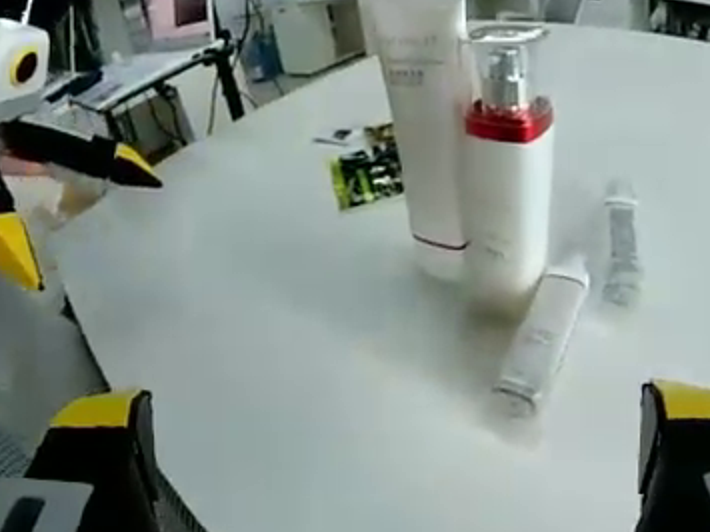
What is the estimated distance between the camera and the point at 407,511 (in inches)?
6.99

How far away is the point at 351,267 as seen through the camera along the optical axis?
0.325 metres

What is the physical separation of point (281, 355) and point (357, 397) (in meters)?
0.063

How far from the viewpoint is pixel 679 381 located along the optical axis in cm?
18.0

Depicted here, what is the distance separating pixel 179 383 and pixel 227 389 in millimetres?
40

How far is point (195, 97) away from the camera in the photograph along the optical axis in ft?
6.347

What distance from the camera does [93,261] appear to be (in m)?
0.425

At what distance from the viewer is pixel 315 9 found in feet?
10.770

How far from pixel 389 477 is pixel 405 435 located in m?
0.026

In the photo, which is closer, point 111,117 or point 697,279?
point 697,279

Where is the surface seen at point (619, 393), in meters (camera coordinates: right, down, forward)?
(0.139, 0.074, 0.190)

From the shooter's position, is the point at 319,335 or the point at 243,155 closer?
the point at 319,335

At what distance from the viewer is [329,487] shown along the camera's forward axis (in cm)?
19.6

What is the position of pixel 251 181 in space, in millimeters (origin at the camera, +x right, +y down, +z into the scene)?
(-124, -98, 484)

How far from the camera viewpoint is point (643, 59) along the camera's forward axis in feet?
1.930

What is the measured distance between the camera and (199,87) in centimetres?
191.9

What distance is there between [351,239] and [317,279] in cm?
5.1

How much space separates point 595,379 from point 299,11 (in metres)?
3.841

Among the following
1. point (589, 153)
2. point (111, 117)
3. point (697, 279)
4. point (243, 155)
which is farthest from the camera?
point (111, 117)

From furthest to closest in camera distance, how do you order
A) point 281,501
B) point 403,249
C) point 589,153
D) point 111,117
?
point 111,117 → point 589,153 → point 403,249 → point 281,501

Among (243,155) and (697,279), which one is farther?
(243,155)

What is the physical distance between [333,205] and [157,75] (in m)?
0.464

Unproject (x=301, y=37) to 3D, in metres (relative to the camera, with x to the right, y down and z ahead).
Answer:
(-0.529, -2.037, 3.393)
